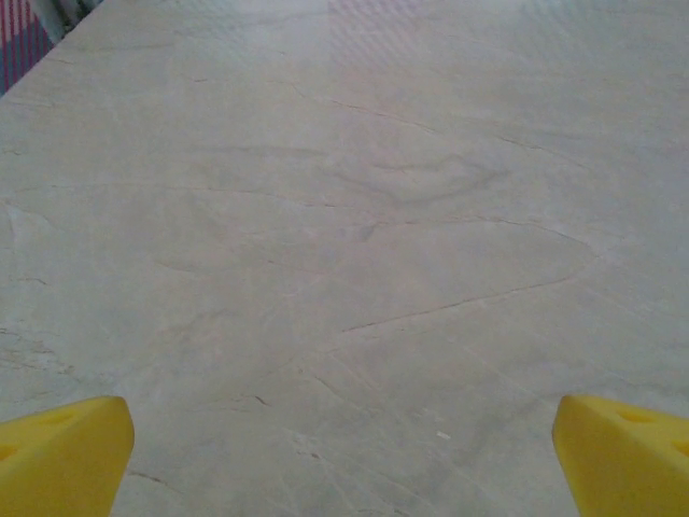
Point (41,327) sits 17.3cm from the camera.
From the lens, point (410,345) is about 16.3cm away.
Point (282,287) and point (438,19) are 26.9cm apart.
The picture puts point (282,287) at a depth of 18.1cm.
